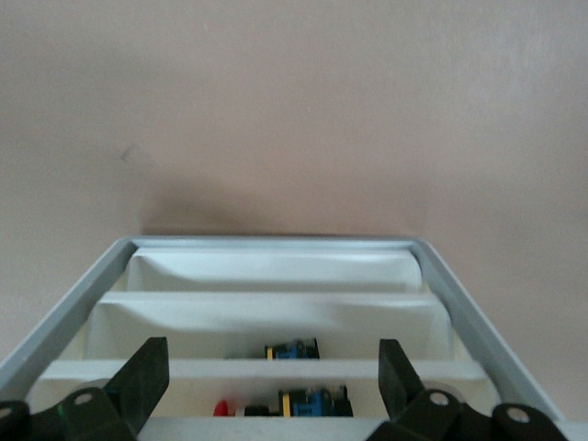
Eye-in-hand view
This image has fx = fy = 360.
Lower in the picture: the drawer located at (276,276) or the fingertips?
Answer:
the fingertips
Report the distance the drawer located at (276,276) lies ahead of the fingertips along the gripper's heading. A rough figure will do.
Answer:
6 in
